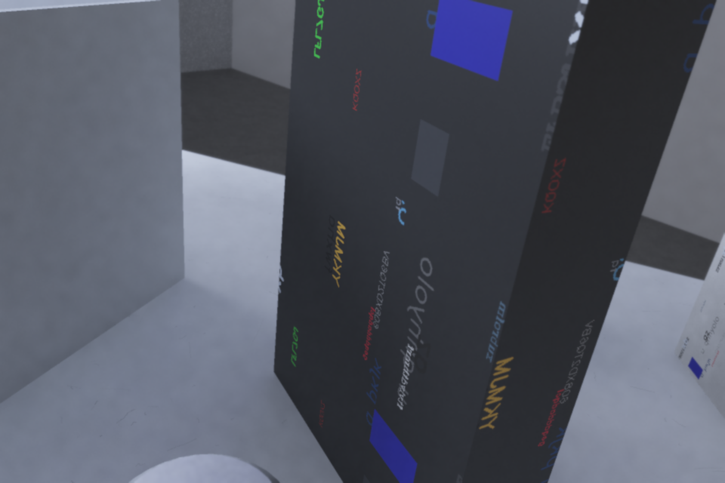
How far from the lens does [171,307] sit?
474 mm

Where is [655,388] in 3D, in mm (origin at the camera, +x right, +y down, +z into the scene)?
(216, 108, 452)

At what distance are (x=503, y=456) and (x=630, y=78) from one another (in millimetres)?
152

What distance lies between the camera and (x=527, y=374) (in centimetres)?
22.9

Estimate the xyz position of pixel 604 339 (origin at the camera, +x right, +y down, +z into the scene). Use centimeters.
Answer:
(19.8, 8.1, 50.2)

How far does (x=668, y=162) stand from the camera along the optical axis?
2.657 meters

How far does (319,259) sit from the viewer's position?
1.082ft

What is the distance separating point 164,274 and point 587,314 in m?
0.352

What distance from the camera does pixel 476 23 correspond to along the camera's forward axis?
0.652ft

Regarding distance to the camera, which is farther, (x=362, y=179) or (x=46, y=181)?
(x=46, y=181)

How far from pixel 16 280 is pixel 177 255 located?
15.2 cm

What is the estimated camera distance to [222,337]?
44.8cm

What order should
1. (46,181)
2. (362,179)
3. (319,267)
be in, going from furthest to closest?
1. (46,181)
2. (319,267)
3. (362,179)

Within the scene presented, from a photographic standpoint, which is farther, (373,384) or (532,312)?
(373,384)

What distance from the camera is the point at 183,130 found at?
3.124 metres

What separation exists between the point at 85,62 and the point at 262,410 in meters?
0.234

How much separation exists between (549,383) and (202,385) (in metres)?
0.243

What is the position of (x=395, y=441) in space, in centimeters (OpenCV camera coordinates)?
(1.5, 9.3, 28.4)

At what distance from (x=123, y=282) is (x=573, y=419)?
328 mm

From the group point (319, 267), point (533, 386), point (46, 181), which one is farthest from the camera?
point (46, 181)

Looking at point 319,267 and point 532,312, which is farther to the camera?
point 319,267

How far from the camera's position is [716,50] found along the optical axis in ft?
7.960

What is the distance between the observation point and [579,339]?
23.7 cm
